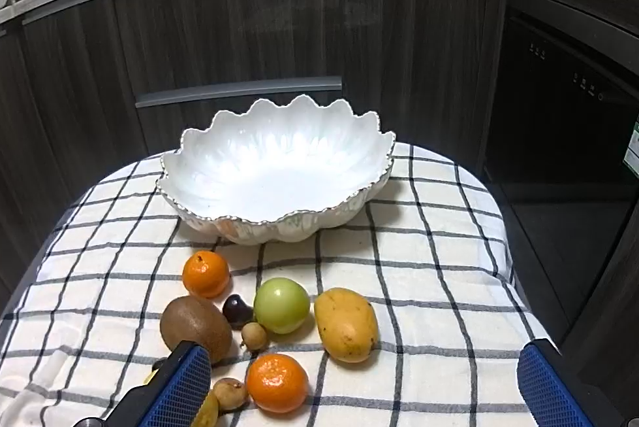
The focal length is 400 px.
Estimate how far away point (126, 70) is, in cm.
90.7
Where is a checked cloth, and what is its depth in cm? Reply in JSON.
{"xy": [421, 366], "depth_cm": 31.6}
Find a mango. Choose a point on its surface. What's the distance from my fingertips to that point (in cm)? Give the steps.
Where the fingertips would meet: at (366, 340), depth ≈ 12.9 cm
Mango: at (346, 325), depth ≈ 30.9 cm
Ahead = object depth − fingertip depth = 30.9 − 12.9 = 18.0 cm
Right of the fingertips ≈ -1.4 cm
Down from the fingertips ≈ 3.8 cm
Straight-line distance = √(ahead² + right² + down²) = √(18.0² + (-1.4)² + 3.8²) = 18.4 cm
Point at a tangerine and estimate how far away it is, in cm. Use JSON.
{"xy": [205, 274], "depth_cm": 35.7}
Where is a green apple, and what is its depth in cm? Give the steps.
Position in the image: (281, 305)
Edge pixels: (258, 286), (303, 324)
Size in the image = √((303 − 258)² + (324 − 286)²) = 59 px
True size ≈ 4.9 cm
Distance = focal length × true size ÷ size in the image = 400 × 4.9 ÷ 59 = 33.2 cm
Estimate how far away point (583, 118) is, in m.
0.587
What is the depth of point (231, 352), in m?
0.326
